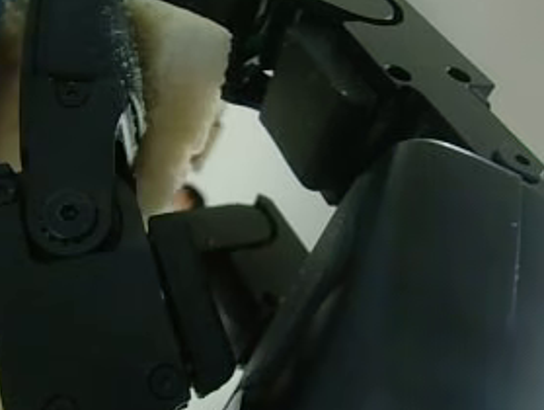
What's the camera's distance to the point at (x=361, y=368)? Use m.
0.057 m
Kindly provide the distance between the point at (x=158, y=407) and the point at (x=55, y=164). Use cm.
3.5 cm
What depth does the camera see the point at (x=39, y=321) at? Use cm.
7.2 cm
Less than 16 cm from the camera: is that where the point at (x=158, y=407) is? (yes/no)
yes
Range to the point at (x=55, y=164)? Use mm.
78 mm
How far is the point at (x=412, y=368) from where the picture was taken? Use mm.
58 mm
